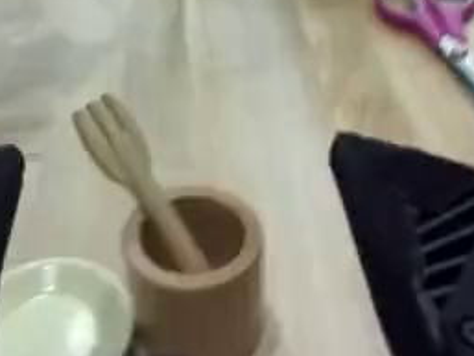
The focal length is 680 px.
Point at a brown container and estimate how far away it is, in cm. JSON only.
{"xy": [200, 308], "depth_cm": 26.1}
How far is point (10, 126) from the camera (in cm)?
44.2
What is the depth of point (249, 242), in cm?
27.1
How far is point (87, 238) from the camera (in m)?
0.357
